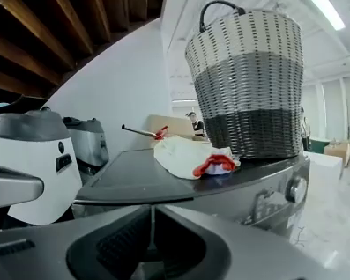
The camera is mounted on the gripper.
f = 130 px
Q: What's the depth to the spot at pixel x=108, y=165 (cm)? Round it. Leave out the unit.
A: 39
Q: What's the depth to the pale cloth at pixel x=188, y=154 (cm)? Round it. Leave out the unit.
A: 36
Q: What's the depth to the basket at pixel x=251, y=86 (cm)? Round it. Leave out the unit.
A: 33
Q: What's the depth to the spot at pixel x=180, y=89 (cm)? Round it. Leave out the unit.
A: 484
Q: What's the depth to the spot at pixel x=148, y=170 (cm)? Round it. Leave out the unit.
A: 34
